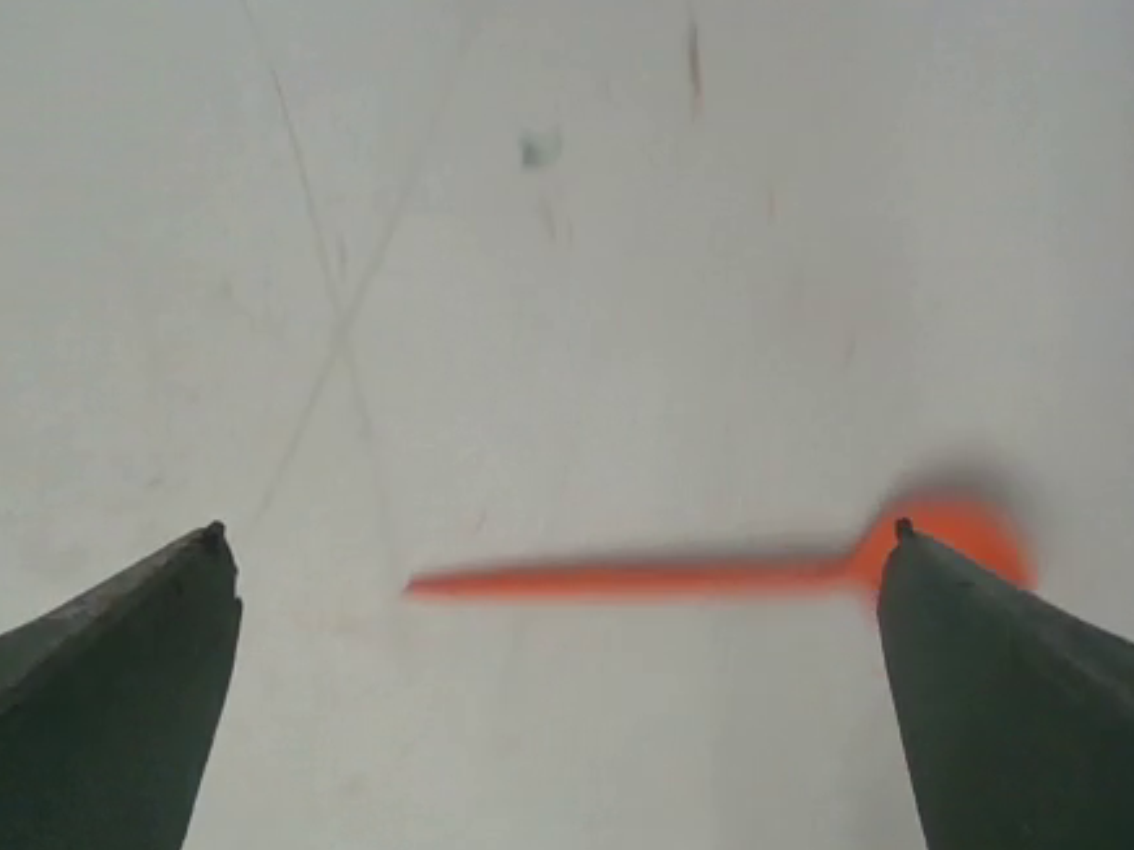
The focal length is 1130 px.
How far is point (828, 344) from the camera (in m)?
0.29
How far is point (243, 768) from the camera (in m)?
0.38
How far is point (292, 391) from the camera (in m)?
0.34
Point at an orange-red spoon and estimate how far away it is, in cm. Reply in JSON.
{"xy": [625, 578], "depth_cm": 32.7}
